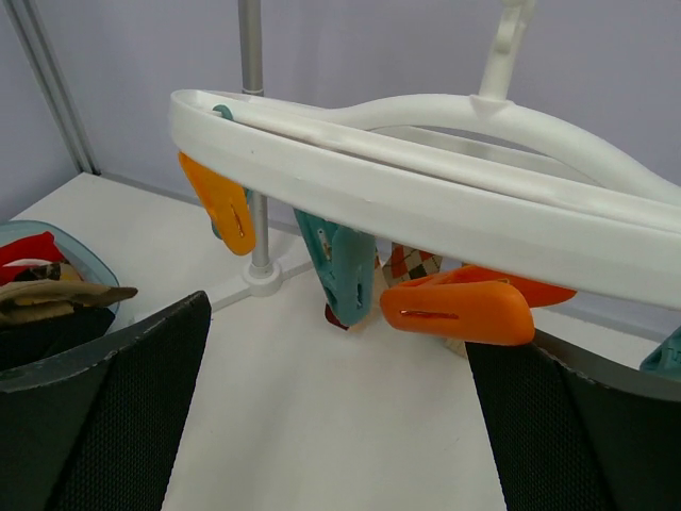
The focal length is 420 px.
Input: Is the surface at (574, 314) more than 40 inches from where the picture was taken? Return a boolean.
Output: false
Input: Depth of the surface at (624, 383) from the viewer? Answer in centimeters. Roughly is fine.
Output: approximately 7 centimeters
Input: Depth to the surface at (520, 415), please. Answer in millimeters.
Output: approximately 102 millimeters
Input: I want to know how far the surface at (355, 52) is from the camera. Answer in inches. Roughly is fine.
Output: approximately 20 inches
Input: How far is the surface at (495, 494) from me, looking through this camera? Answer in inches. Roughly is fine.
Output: approximately 17 inches
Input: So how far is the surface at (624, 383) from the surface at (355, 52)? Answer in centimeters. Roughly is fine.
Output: approximately 52 centimeters
